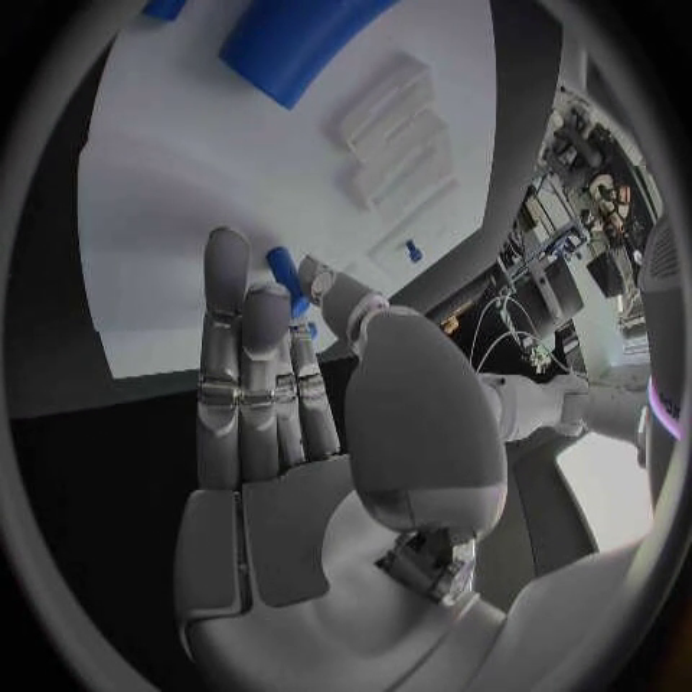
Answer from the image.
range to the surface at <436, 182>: 134 mm
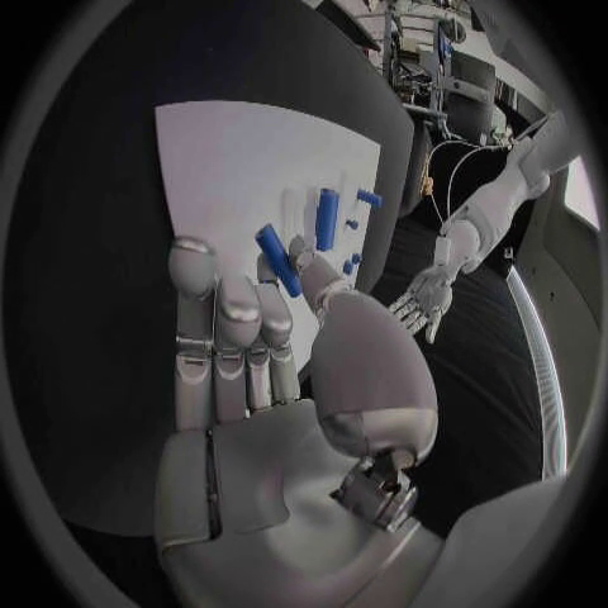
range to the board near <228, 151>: 106 mm
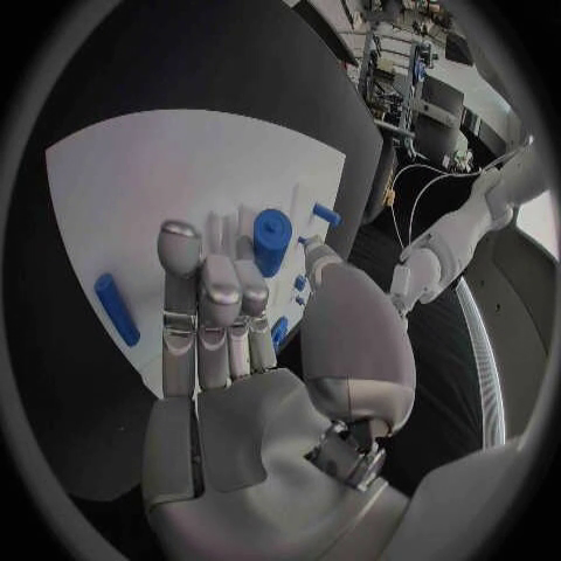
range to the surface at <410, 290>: 252 mm
